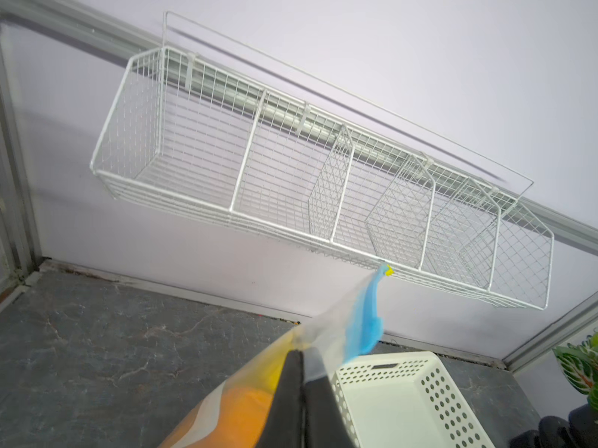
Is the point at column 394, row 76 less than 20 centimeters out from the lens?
No
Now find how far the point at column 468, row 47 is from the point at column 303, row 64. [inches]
About 8.3 inches apart.
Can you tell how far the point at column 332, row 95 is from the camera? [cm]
Maybe 34.0 centimeters.
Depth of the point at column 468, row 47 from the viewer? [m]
Roughly 0.321 meters from the viewpoint.
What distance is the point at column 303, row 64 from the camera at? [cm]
Its depth is about 32.1 centimeters.
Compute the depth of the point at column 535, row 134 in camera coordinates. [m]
The camera is 0.393 meters from the point at column 535, row 134.
